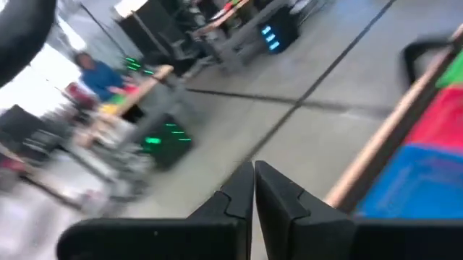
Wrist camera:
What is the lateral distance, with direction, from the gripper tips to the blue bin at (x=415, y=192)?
Should be 21.9 cm to the right.
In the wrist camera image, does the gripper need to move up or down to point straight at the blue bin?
Direction: down.
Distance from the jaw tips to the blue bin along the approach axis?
Roughly 15.3 cm ahead of the tips.
